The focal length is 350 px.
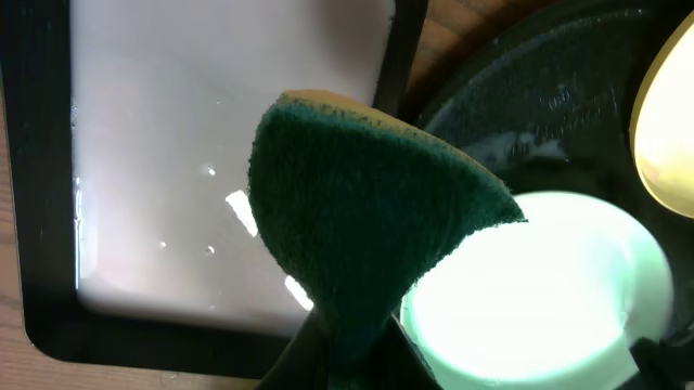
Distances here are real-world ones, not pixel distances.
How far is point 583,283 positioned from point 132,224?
0.34 m

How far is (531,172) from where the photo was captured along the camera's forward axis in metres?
0.25

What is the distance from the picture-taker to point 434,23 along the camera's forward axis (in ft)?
0.69

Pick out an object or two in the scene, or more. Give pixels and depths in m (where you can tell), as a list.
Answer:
- sponge (369, 206): 0.071 m
- aqua plate (542, 293)

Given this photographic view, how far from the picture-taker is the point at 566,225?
257 mm

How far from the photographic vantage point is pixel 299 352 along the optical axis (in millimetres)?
70

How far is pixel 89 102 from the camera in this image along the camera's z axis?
202mm

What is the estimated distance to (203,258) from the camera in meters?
0.24

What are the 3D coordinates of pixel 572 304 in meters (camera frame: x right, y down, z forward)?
(0.180, 0.089, 0.283)

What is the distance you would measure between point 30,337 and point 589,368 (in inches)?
16.39

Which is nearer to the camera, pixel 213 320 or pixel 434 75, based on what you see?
pixel 434 75

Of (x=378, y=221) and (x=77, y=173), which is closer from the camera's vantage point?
(x=378, y=221)

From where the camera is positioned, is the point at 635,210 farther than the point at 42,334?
Yes

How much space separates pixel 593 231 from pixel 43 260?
36.7cm

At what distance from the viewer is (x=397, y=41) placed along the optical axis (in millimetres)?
207

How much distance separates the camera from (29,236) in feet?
0.63

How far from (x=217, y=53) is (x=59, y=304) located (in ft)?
0.63

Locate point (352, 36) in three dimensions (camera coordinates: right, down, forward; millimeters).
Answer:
(2, -93, 204)
